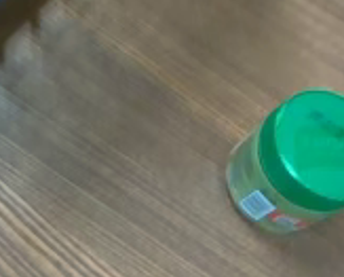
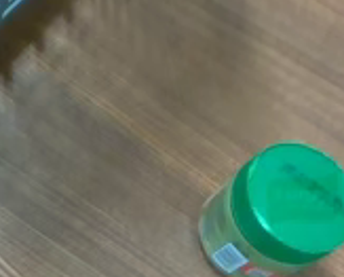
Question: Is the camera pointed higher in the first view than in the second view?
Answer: no

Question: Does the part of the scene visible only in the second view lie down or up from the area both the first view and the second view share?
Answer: up

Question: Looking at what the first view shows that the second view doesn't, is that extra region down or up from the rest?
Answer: down

